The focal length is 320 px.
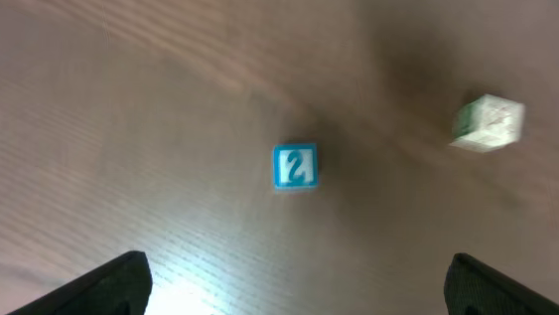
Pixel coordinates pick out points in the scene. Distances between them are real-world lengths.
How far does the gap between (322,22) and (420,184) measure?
155mm

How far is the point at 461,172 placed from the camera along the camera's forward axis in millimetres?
250

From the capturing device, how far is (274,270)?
242 millimetres

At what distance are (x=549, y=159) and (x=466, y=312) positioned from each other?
0.243 meters

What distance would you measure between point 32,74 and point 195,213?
0.561ft

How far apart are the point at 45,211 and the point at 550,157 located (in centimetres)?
40.0

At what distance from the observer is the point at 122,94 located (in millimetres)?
260

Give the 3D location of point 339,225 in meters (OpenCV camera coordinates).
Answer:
(0.046, 0.052, 0.246)

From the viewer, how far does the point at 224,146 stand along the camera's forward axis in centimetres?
25.4

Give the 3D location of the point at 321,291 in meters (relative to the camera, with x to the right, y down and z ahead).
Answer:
(0.031, 0.100, 0.240)

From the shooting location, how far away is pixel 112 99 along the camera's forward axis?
0.259m

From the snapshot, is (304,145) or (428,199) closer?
(304,145)

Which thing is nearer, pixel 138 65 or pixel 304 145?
pixel 304 145

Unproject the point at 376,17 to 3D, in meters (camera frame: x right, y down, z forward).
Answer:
(0.082, -0.118, 0.267)

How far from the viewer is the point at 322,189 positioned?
0.818ft

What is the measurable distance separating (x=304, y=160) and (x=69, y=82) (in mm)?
198

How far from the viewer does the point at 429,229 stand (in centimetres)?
24.5

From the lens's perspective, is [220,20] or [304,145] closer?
[304,145]

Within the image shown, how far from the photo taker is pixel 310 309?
0.239 meters

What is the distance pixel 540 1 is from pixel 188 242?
0.359m

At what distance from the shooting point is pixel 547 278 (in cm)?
23.9
